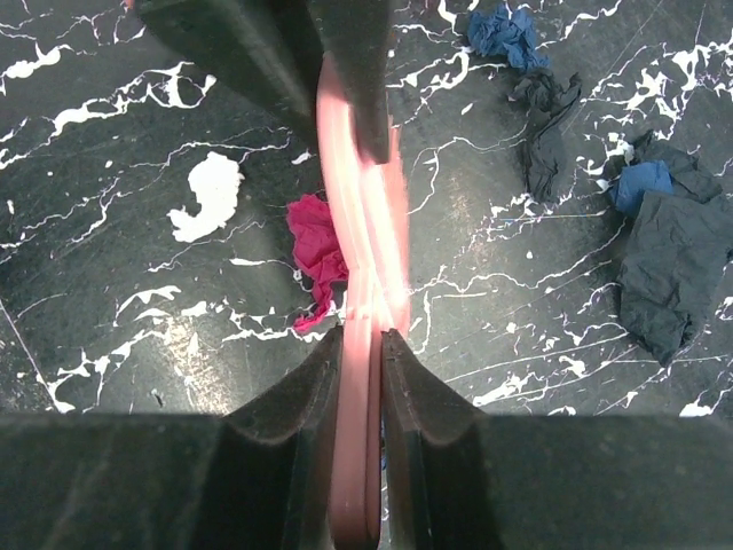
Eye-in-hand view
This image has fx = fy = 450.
Is the spot at pixel column 485, row 169 less than 530 mm from the camera? Yes or no?
Answer: yes
How far do you reckon the spot at pixel column 110, row 389 is from the spot at pixel column 614, row 71, in mm? Leave out the unit.
Answer: 378
camera to the spot at pixel column 68, row 237 distance pls
Give it in mm. Leave out the unit.
Answer: 242
Measure how far the spot at pixel column 68, row 237 and the spot at pixel column 485, row 169 are from each other. Give it in mm. Leave out the unit.
Answer: 248
dist the spot at pixel column 462, row 196 to the spot at pixel column 263, row 56, in mm? Leave out the unit.
Answer: 189
Tell me the distance from the camera to the spot at pixel column 110, row 389. Give it in mm. Leave out the unit.
Answer: 246
The spot at pixel column 614, row 71 closer than 140 mm to the lens? Yes or no?
Answer: no
